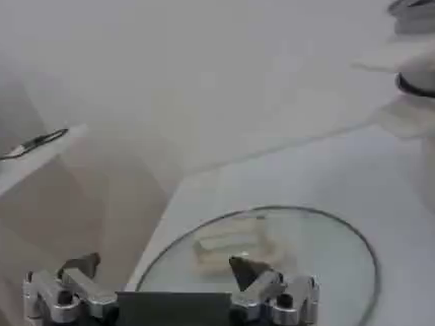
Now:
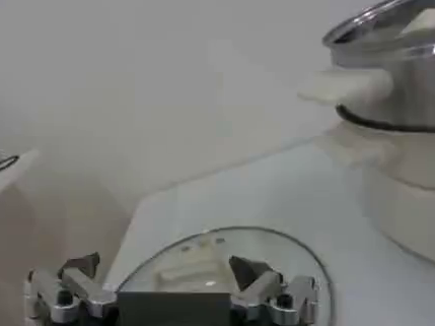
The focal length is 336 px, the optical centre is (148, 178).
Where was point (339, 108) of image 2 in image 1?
[399, 81]
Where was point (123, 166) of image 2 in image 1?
[166, 145]
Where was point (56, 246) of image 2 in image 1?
[96, 221]
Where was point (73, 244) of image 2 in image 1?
[113, 220]
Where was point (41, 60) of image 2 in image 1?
[92, 38]
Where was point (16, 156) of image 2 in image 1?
[65, 130]
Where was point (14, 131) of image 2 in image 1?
[64, 107]
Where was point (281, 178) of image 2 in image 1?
[329, 161]
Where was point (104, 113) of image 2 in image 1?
[151, 92]
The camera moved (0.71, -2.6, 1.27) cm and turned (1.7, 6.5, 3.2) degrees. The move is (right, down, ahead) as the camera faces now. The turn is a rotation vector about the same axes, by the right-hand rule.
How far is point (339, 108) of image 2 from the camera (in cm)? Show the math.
Match in image 1: (399, 81)
Lens distortion: small
Without the rotation = (399, 81) rotated by (-1.7, -6.5, -3.2) degrees = (337, 86)
Parallax in y = 86 - 108 = -22 px
Pixels from centre = 86 - 178 = -92 px
Depth = (focal length × move down - pixels from centre × move ahead) / parallax = (336 × (-2.6) - (-92) × 1.27) / (-22) = (-873.6 - (-116.84)) / (-22) = -756.76 / (-22) = 34.4 cm
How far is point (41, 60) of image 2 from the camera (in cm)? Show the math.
Match in image 1: (92, 38)
Lens distortion: small
Without the rotation = (92, 38) rotated by (-1.7, -6.5, -3.2) degrees = (45, 50)
Parallax in y = 50 - 60 = -10 px
Pixels from centre = 50 - 178 = -128 px
Depth = (focal length × move down - pixels from centre × move ahead) / parallax = (336 × (-2.6) - (-128) × 1.27) / (-10) = (-873.6 - (-162.56)) / (-10) = -711.04 / (-10) = 71.1 cm
